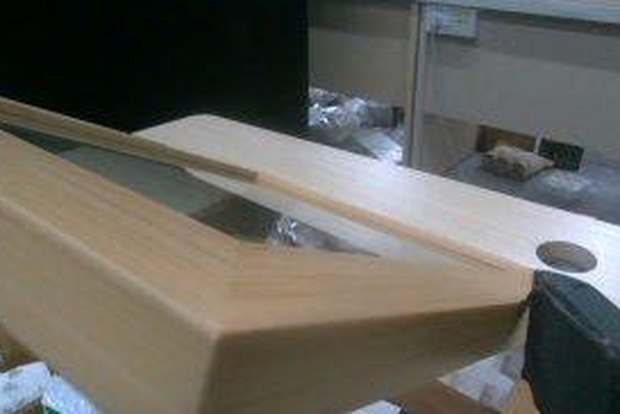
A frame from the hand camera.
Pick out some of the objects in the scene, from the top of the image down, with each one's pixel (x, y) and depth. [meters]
- clear plastic bag: [369, 112], 2.343 m
- clear plastic bag: [332, 126], 2.250 m
- white paper packet: [487, 383], 0.224 m

